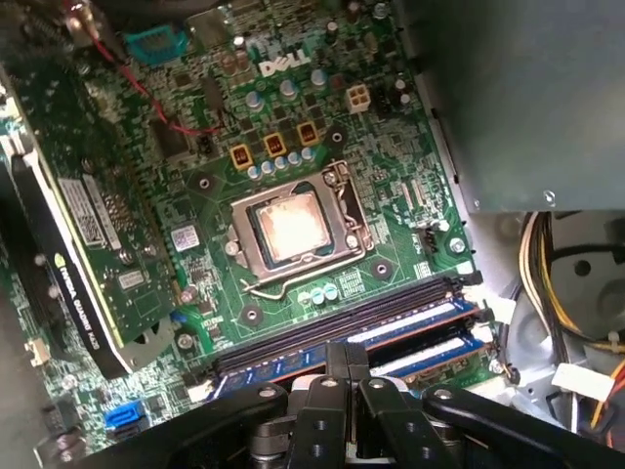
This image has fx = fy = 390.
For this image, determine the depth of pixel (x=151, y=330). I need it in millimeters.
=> 169 mm.
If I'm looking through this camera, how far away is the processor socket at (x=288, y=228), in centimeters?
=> It's 20.4 cm away.
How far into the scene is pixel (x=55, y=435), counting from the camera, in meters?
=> Roughly 0.202 m from the viewpoint.
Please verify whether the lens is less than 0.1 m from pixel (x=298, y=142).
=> No
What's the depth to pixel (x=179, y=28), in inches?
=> It's roughly 7.4 in from the lens.
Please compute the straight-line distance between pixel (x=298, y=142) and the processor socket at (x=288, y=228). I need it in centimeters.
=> Close to 4.6 cm.
